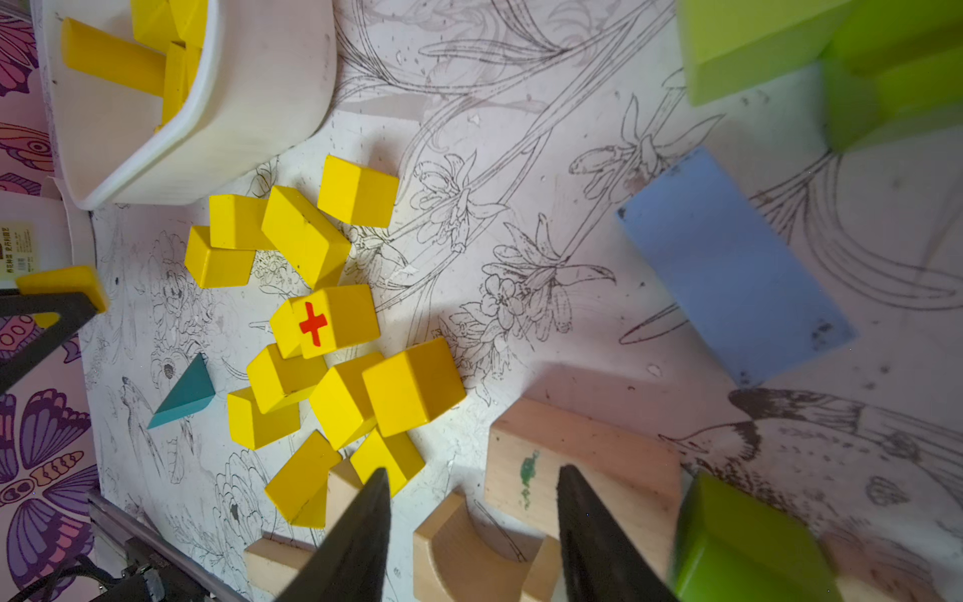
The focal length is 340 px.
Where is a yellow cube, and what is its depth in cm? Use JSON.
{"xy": [413, 385], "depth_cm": 13.8}
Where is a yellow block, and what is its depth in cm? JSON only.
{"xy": [95, 53], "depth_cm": 23.1}
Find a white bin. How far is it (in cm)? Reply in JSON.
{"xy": [259, 99], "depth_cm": 15.6}
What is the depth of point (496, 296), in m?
0.149
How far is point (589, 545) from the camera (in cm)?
7.2
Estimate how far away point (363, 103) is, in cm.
18.0
